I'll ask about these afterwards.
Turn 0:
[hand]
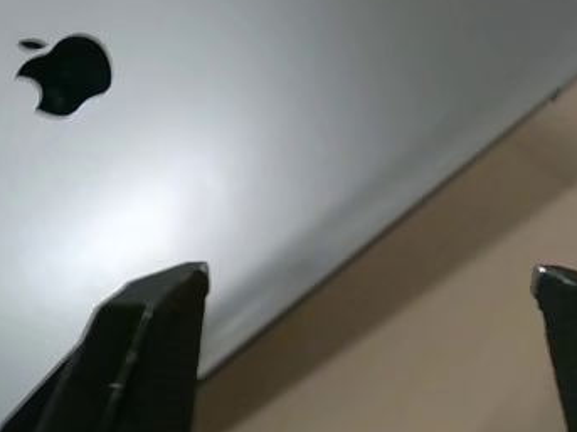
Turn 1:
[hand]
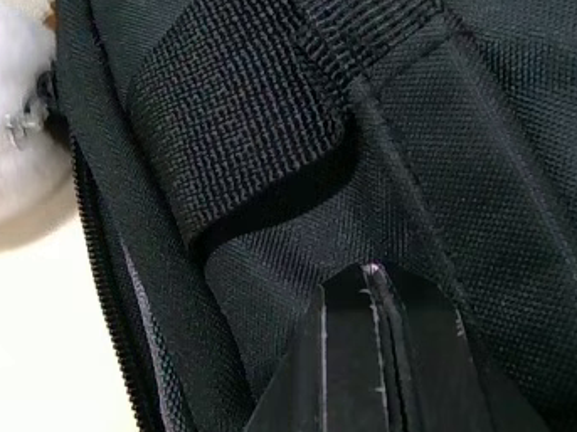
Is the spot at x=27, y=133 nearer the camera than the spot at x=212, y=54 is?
no
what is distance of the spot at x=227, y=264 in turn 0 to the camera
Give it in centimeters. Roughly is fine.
17 cm
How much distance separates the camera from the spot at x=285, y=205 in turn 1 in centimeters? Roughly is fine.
11 cm
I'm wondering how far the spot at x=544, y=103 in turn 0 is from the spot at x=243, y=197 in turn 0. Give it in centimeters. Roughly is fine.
9 cm
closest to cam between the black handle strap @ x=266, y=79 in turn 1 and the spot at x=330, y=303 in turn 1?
the spot at x=330, y=303 in turn 1
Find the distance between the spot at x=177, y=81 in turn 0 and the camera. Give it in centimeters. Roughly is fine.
19 cm
